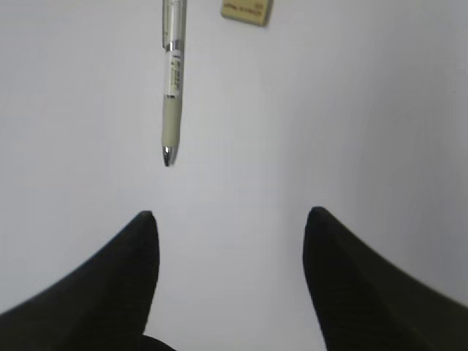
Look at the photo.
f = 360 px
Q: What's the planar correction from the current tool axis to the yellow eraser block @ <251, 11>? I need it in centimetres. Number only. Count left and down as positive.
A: [-1.6, -6.5]
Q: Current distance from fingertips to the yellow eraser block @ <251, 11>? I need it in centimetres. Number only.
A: 17.8
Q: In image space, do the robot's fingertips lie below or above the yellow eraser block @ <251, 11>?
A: below
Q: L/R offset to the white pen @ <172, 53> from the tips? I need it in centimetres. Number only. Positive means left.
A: 4.0
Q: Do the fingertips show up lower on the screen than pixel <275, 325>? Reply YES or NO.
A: NO
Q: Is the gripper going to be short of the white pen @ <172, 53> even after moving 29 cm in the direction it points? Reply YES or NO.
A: NO
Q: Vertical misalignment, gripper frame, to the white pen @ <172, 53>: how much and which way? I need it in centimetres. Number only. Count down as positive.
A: -3.7
